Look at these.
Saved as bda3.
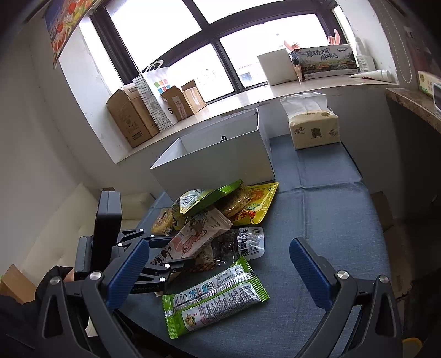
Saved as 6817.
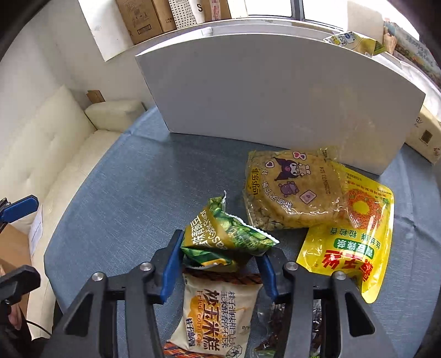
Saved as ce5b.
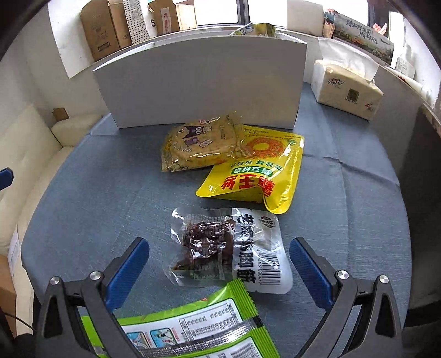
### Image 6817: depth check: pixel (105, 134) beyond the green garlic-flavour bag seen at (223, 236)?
yes

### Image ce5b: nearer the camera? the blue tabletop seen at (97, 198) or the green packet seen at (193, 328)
the green packet

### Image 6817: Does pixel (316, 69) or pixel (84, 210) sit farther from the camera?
pixel (84, 210)

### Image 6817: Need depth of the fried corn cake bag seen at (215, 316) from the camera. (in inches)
approximately 3.5in

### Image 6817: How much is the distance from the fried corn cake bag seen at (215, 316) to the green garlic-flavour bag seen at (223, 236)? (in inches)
approximately 2.2in

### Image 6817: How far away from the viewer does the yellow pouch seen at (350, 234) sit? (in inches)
approximately 3.8in

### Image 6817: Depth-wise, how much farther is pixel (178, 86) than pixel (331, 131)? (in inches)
approximately 0.9in

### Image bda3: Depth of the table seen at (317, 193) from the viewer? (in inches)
approximately 10.7in

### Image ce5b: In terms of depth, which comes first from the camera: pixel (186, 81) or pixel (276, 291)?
pixel (276, 291)

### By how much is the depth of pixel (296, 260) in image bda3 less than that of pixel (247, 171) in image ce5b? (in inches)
1.9in

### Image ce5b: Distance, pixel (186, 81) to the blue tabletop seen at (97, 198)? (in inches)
approximately 7.0in

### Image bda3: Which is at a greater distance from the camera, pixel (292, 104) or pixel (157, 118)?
pixel (157, 118)

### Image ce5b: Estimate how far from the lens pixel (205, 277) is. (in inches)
approximately 4.4in

